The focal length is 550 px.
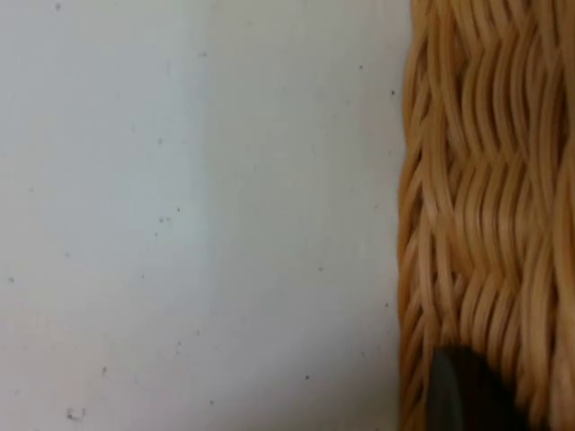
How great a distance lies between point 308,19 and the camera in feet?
0.39

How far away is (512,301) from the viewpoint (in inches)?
3.84

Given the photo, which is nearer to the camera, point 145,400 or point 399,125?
point 145,400

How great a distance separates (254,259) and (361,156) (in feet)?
0.12

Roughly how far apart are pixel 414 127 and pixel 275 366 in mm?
59

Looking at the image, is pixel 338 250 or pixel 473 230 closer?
pixel 473 230

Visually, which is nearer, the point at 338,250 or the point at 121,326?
the point at 121,326

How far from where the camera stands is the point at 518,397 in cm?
9.0

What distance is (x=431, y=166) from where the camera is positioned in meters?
0.12

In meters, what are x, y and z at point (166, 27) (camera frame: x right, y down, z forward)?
(-0.026, -0.041, 0.114)

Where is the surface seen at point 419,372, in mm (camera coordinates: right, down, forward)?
(27, 31, 117)

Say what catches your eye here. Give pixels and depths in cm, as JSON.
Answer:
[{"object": "wicker wall", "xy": [485, 180], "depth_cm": 10.4}]

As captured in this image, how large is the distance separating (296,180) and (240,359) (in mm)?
39

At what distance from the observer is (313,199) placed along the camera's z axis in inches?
4.78

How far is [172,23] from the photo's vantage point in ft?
0.38

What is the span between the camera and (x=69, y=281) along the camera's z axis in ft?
0.36

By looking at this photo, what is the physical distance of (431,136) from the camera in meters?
0.12

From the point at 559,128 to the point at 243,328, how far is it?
0.222ft
